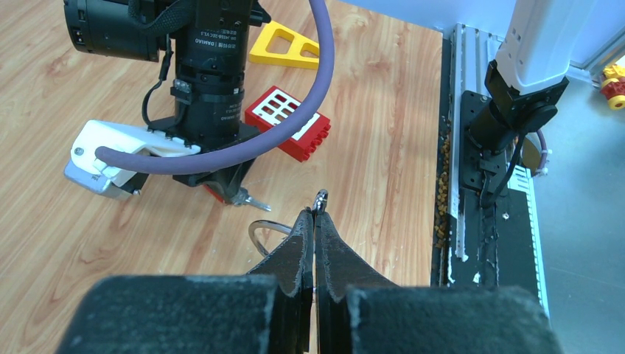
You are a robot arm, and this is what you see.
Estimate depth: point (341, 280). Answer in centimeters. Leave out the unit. 7.6
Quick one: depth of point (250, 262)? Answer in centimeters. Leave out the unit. 35.2
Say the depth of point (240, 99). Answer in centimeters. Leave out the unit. 28.0
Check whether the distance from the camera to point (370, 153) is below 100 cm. Yes
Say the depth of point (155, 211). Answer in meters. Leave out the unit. 0.362
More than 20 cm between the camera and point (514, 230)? Yes
